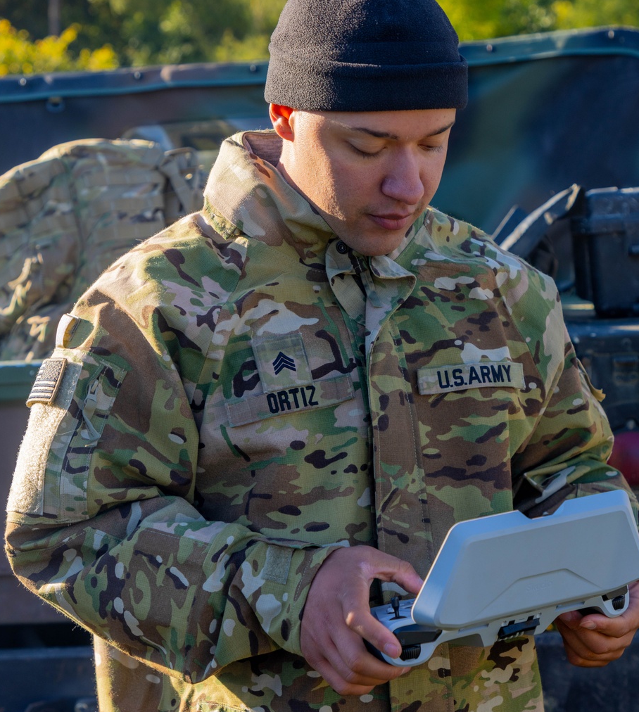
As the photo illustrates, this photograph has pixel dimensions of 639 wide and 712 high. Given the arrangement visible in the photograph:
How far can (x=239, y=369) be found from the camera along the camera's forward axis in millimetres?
1443

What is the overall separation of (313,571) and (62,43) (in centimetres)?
1330

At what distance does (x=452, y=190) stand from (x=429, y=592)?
260cm

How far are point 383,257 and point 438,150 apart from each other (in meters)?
0.17

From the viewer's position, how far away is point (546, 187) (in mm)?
3592

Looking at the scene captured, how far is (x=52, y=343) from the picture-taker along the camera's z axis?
111 inches

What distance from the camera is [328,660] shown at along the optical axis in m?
1.27

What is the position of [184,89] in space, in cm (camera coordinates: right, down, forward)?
(-47, -93, 371)

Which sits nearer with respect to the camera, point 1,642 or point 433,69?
point 433,69

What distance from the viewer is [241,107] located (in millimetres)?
3704

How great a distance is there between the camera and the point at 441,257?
1597 millimetres

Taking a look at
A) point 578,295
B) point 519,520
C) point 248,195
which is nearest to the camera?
point 519,520

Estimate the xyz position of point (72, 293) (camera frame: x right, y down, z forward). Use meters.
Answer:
(-0.69, -0.17, 2.99)

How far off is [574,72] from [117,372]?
105 inches

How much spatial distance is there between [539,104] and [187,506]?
8.63ft

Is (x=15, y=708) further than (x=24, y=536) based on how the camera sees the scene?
Yes

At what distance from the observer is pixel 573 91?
3.60 m

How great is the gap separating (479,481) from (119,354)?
539 mm

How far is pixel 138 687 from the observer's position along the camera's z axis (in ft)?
5.08

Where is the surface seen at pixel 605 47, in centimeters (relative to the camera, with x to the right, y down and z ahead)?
(96, -104, 355)

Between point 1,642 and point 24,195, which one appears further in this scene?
point 24,195

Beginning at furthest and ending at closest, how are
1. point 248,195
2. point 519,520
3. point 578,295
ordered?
point 578,295 → point 248,195 → point 519,520

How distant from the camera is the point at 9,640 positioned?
8.06ft
